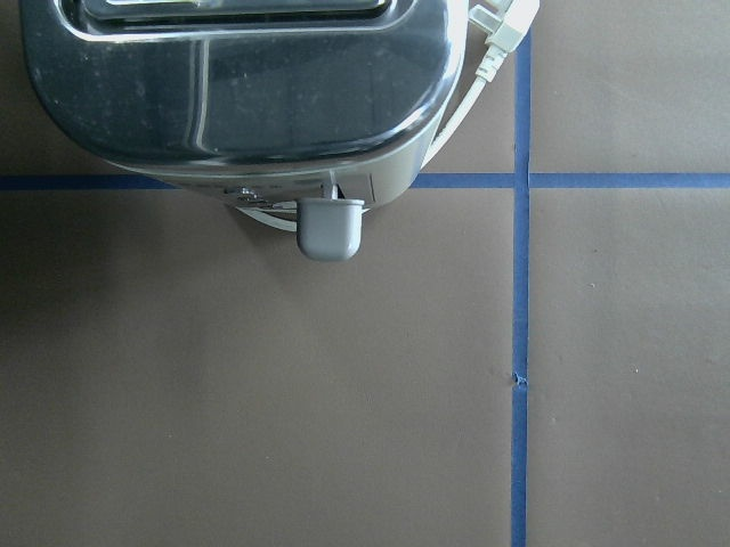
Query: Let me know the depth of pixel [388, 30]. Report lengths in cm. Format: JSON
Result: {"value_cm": 17.0}
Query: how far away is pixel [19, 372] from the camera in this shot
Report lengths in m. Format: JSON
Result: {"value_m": 0.365}
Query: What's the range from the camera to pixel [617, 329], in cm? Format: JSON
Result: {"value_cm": 35.2}
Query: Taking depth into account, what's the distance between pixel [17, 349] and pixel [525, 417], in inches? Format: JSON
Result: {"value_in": 13.8}
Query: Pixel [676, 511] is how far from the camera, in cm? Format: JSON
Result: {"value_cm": 35.3}
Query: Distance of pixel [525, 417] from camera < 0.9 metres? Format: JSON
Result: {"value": true}
